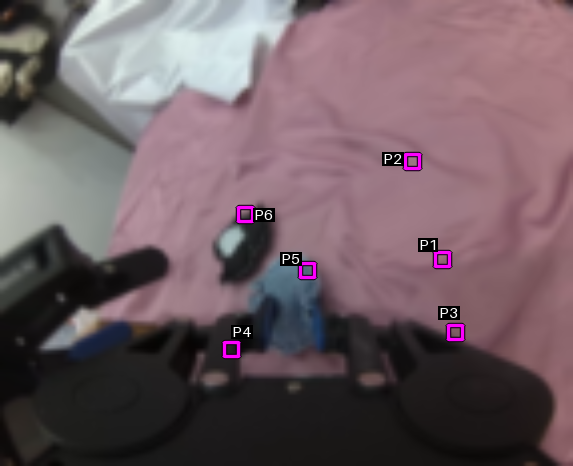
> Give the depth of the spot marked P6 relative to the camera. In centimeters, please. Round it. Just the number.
22
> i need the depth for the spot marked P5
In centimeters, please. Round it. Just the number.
15
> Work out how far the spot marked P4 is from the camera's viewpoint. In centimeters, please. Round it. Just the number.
7
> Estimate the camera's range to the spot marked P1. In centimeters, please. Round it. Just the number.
13
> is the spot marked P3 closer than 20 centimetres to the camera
Yep.
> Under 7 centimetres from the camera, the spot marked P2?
Nope.
